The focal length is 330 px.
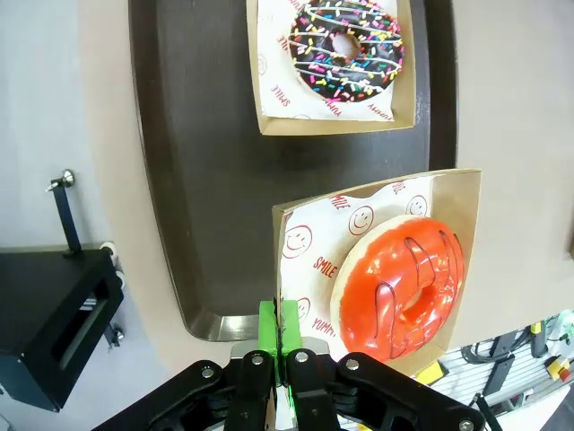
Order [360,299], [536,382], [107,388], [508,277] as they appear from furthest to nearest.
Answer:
[107,388]
[536,382]
[508,277]
[360,299]

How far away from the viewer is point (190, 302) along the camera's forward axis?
336mm

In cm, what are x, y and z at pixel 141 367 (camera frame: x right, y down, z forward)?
(-77.4, 79.1, 149.4)

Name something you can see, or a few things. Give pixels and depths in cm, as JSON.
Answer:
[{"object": "paper box", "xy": [466, 224], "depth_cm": 17.9}, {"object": "liner", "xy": [305, 243], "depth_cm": 15.6}]

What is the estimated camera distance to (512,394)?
0.750 m

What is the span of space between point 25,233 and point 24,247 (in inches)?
3.39

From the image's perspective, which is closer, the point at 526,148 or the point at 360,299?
the point at 360,299

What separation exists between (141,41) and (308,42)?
0.145 m

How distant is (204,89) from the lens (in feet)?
0.875

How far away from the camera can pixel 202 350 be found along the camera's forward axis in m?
0.385

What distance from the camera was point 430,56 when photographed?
0.262 m

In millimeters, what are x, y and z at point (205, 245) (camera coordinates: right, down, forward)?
(-82, 26, 325)

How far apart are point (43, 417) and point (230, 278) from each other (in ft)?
9.597

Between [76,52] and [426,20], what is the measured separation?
119.6 cm

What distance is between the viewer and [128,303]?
133.2cm

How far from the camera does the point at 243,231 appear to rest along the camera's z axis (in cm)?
32.1

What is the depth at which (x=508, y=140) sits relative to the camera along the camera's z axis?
0.299 meters

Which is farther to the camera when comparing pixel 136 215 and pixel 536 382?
pixel 536 382
